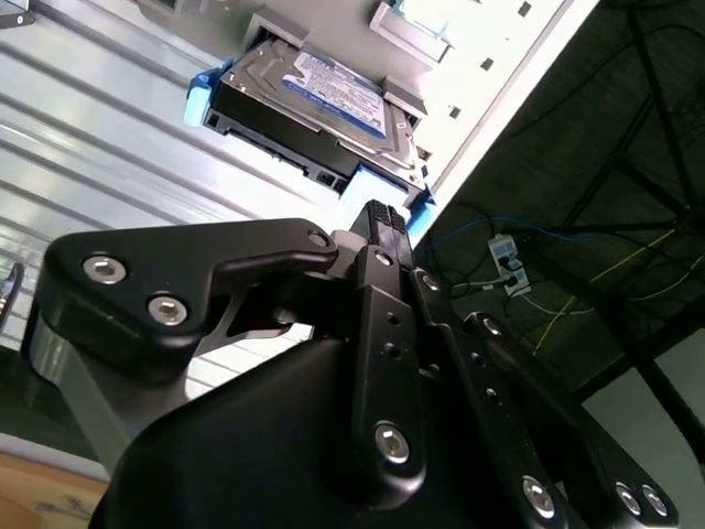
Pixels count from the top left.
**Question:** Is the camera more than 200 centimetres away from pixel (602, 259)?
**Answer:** no

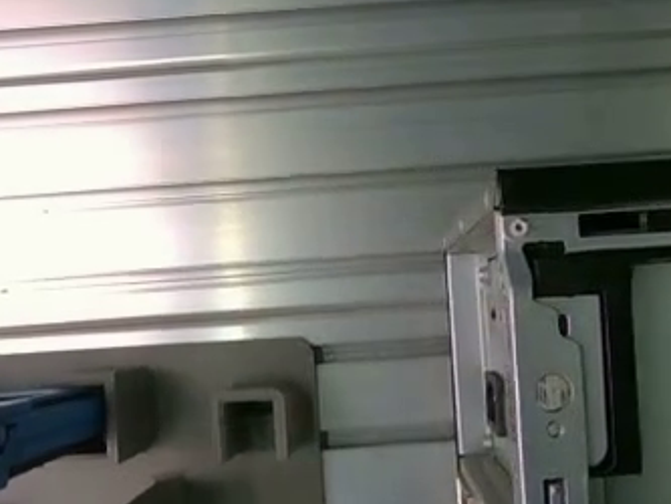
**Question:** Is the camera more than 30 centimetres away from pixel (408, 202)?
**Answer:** yes

